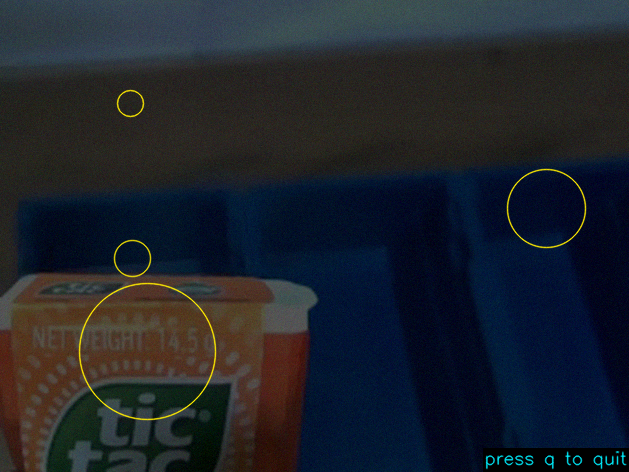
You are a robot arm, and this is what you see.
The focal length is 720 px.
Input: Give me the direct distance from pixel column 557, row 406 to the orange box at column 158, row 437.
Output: approx. 35.7 centimetres
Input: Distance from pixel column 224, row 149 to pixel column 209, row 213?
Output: approx. 10.0 centimetres
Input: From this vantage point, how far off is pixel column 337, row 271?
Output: approx. 40.1 centimetres
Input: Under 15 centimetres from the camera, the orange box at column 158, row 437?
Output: yep
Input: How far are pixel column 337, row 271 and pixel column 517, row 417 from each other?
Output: approx. 12.6 centimetres
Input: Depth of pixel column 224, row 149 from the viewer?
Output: approx. 41.7 centimetres
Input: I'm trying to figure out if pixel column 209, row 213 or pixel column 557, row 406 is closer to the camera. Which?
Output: pixel column 209, row 213
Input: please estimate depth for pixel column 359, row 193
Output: approx. 34.3 centimetres
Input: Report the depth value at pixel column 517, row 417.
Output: approx. 30.9 centimetres
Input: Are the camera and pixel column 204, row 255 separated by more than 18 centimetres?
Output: yep
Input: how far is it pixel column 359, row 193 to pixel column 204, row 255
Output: approx. 7.9 centimetres
